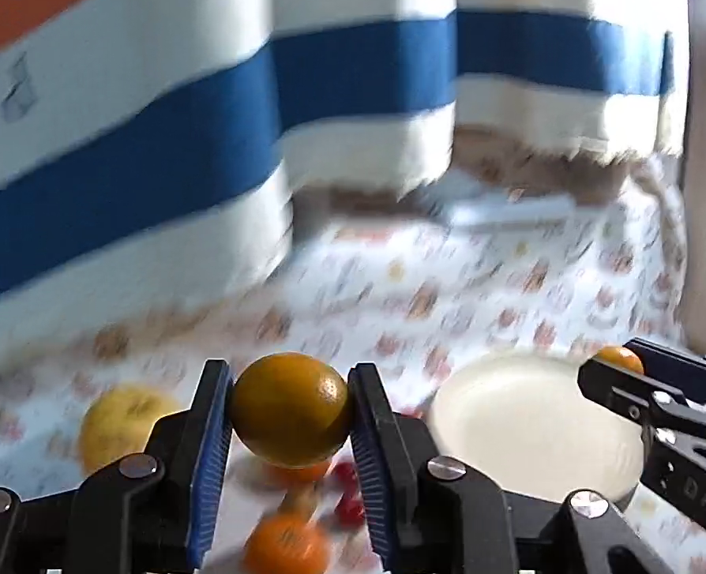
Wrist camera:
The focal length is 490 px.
Question: depth of the spot at column 439, row 363 relative to the spot at column 200, row 229, how much more
Roughly is fine. Use a full sentence.
Answer: The additional distance from the camera to the spot at column 439, row 363, beyond the spot at column 200, row 229, is 225 mm.

Question: Tell me how far into the scene the spot at column 441, row 552 sits, measured from the camera. Roughly is fine. Use a full sentence.
Answer: The z-distance from the camera to the spot at column 441, row 552 is 72 mm.

Question: Distance of the spot at column 188, row 453 from the lens? Roughly is fine. Use a full sentence.
Answer: The depth of the spot at column 188, row 453 is 81 mm.

Question: From this vantage point, how far off is the spot at column 422, row 439? Roughly is fine. Use a full sentence.
Answer: The camera sees the spot at column 422, row 439 at a depth of 95 mm.

Question: For this image, determine the depth of the spot at column 155, row 208. Roughly is fine. Use a full sentence.
Answer: The spot at column 155, row 208 lies at roughly 241 mm from the camera.

Question: Give me the range from the camera to the spot at column 294, row 543. Roughly is fine. Use a full sentence.
Answer: Looking through the camera, the spot at column 294, row 543 is about 255 mm away.

Question: What is the distance between the spot at column 200, row 229 and the spot at column 155, row 208, measured point to point? Roughly is fine. Use a full sentence.
Answer: The 3D distance between the spot at column 200, row 229 and the spot at column 155, row 208 comes to 31 mm.

